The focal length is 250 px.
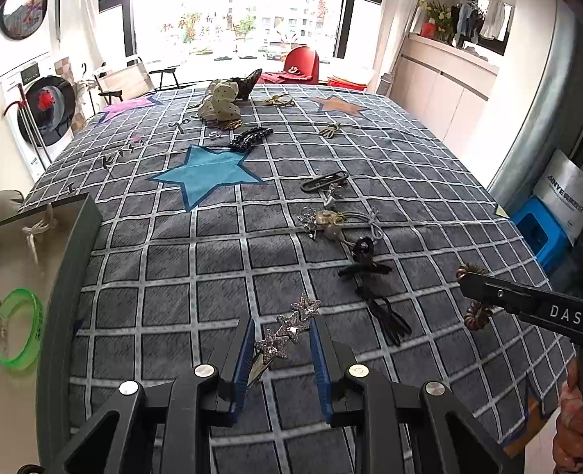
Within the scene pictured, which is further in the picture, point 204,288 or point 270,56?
point 270,56

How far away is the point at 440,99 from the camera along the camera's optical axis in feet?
4.42

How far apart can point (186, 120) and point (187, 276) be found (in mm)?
312

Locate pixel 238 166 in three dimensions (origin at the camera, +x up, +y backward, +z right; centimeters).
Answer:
(8.1, -27.9, -6.0)

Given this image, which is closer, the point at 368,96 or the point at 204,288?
the point at 204,288

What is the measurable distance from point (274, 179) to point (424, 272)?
0.18 metres

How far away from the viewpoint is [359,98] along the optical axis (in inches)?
21.32

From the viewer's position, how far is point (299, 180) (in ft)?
0.89

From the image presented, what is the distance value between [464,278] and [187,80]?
7.666 ft

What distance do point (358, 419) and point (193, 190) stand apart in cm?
24.5

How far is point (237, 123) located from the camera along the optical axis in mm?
357

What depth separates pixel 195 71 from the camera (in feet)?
5.62

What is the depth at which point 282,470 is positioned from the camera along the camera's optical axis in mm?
99

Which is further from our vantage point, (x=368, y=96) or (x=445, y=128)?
(x=445, y=128)

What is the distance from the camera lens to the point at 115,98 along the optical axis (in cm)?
104.9

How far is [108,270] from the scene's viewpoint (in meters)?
0.17

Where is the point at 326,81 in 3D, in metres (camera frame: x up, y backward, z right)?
(1.250, -1.742, 0.287)
